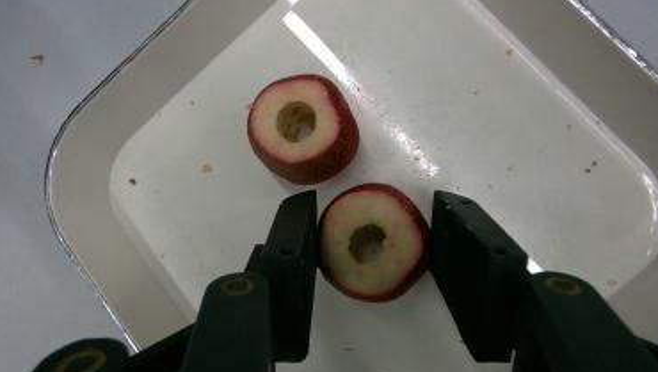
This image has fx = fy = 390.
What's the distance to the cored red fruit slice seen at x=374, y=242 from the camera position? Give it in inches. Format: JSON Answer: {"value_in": 3.4}
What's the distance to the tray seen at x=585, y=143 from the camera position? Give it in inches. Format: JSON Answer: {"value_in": 4.2}
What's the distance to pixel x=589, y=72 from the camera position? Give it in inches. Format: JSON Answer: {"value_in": 4.0}
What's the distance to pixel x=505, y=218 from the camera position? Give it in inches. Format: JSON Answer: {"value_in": 4.3}
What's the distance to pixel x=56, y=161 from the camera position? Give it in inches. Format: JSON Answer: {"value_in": 4.7}
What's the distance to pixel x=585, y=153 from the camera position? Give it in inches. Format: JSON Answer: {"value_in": 4.2}
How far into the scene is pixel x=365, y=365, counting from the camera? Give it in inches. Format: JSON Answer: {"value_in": 4.4}
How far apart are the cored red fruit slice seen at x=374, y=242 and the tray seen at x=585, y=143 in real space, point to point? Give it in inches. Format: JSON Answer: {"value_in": 2.8}
